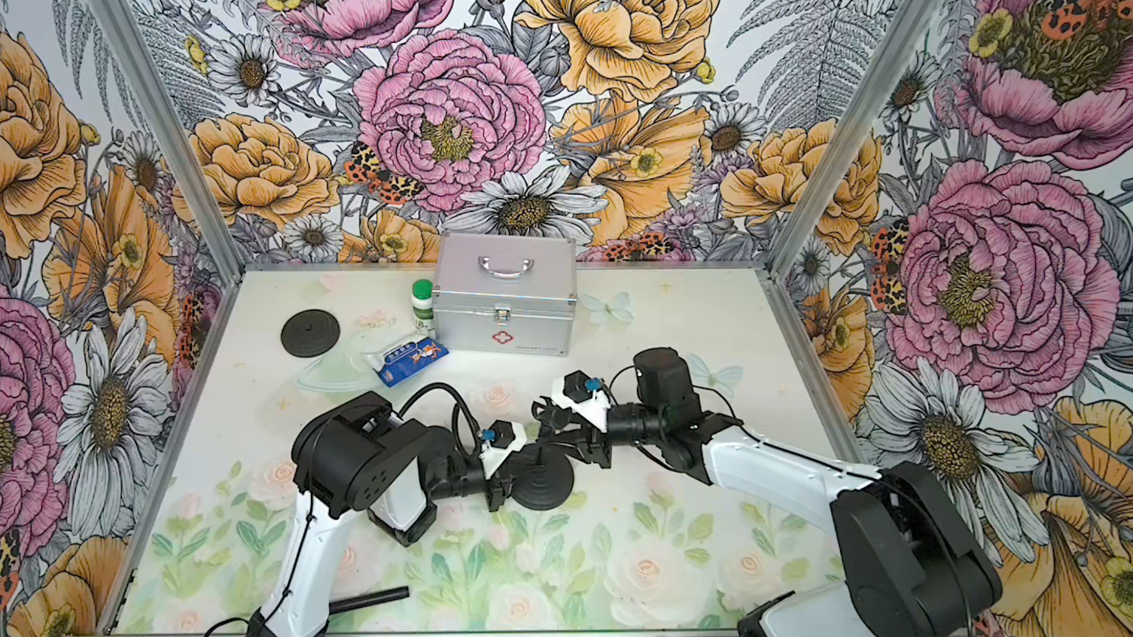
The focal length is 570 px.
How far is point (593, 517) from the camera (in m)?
0.890
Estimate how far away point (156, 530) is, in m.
0.879
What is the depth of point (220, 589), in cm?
82.3
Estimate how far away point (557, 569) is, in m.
0.845
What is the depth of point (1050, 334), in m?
0.678
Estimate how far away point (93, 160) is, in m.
0.834
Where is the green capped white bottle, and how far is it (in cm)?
(422, 297), 105.3 cm
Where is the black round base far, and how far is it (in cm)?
(306, 333), 110.4 cm
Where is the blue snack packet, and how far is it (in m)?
(412, 356), 1.053 m
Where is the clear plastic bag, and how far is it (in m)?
(346, 370), 1.073 m
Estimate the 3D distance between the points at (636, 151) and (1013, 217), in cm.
54.4
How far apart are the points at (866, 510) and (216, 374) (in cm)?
101.6
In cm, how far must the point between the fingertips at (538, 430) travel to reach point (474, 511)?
18.1
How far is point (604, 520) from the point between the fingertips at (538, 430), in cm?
19.2
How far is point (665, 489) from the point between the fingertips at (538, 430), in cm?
25.5
